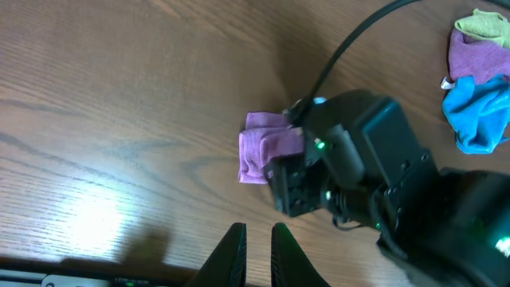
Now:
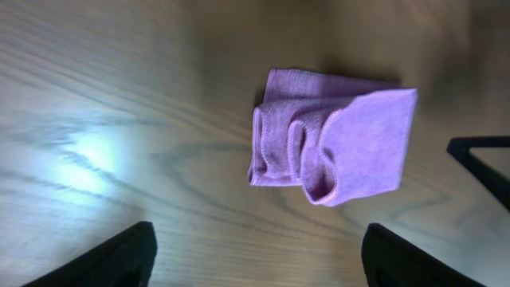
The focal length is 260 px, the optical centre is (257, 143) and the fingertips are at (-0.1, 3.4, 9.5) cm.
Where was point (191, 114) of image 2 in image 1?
[203, 139]
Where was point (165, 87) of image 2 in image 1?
[189, 124]
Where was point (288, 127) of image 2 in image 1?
[259, 143]
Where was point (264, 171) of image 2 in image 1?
[247, 171]
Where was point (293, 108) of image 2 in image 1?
[261, 132]
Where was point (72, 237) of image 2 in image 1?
[129, 217]
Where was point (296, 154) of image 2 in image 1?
[266, 159]
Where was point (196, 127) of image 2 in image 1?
[205, 146]
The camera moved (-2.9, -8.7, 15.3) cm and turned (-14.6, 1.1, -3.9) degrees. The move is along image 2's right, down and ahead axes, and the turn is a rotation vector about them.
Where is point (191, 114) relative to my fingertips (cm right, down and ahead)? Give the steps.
Same point in image 1: (203, 139)
Lens distortion: small
With the camera's turn undone = (203, 139) rotated by (14.6, -1.1, 3.9) degrees = (198, 67)
Parallax in y = 67 - 114 = -47 px
Pixels from centre = 67 - 143 = -76 px
Depth = (focal length * move down - pixels from centre * move ahead) / parallax = (260 * (-8.7) - (-76) * 15.3) / (-47) = (-2262 - (-1162.8)) / (-47) = -1099.2 / (-47) = 23.4 cm
Right of the camera = (x - centre x) * depth / focal length = (191 - 257) * 23.4 / 260 = -5.9 cm
Down from the camera = (y - centre y) * depth / focal length = (114 - 143) * 23.4 / 260 = -2.6 cm
Offset = (right, down, depth) - fingertips = (-5.9, -2.6, 23.4) - (-0.1, 3.4, 9.5) = (-5.8, -6.0, 13.9) cm
Between the fingers? no
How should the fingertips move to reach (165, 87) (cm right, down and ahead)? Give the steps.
Same point in image 1: (189, 124)
Lens distortion: small
With the camera's turn undone = (189, 124) rotated by (14.6, -1.1, 3.9) degrees = (184, 49)
Parallax in y = 49 - 87 = -38 px
Pixels from centre = 49 - 143 = -94 px
Depth = (focal length * move down - pixels from centre * move ahead) / parallax = (260 * (-8.7) - (-94) * 15.3) / (-38) = (-2262 - (-1438.2)) / (-38) = -823.8 / (-38) = 21.7 cm
Right of the camera = (x - centre x) * depth / focal length = (165 - 257) * 21.7 / 260 = -7.7 cm
Down from the camera = (y - centre y) * depth / focal length = (87 - 143) * 21.7 / 260 = -4.7 cm
Offset = (right, down, depth) - fingertips = (-7.7, -4.7, 21.7) - (-0.1, 3.4, 9.5) = (-7.6, -8.1, 12.2) cm
Between the fingers? no
